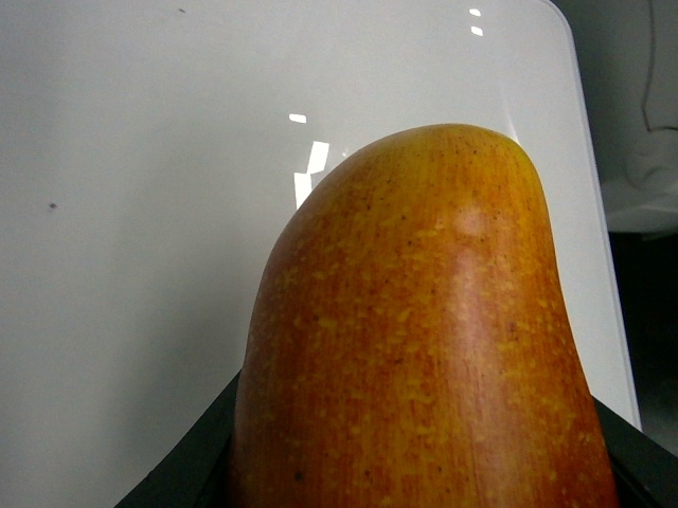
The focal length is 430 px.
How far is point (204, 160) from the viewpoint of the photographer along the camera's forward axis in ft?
0.470

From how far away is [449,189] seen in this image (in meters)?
0.064

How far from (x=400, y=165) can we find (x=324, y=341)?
30 millimetres

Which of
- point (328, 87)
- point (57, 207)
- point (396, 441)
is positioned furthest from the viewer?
point (328, 87)

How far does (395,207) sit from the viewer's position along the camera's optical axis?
63 millimetres

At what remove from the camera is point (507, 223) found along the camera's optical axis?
0.210 ft

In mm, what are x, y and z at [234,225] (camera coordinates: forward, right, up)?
(143, -39, 12)

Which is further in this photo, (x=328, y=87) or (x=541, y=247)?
(x=328, y=87)

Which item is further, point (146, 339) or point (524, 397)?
point (146, 339)

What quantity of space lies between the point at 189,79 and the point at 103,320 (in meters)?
0.084

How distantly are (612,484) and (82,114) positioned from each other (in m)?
0.157

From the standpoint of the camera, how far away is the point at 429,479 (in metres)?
0.052

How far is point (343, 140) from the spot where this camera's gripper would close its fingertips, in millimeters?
100

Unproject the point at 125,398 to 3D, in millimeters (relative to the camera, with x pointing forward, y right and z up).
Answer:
(121, -64, -39)

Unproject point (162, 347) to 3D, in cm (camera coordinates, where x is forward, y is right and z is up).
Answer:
(12.7, -5.6, -2.5)

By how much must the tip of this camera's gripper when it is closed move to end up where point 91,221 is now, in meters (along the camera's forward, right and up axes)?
(0.024, -0.085, 0.035)

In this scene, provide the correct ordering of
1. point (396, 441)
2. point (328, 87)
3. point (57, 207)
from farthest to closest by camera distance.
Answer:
point (328, 87) → point (57, 207) → point (396, 441)

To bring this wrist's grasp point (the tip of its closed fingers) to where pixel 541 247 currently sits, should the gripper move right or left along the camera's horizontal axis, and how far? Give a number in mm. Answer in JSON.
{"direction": "right", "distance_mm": 21}

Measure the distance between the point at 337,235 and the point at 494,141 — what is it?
0.032 meters

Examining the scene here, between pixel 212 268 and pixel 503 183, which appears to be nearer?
pixel 503 183

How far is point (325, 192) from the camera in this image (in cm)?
7.2

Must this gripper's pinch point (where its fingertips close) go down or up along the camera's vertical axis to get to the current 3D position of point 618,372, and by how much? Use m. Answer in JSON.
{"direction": "down", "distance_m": 0.033}

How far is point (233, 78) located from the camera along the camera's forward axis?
0.153m

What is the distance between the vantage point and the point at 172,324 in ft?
0.423

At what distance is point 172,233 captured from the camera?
0.134 meters
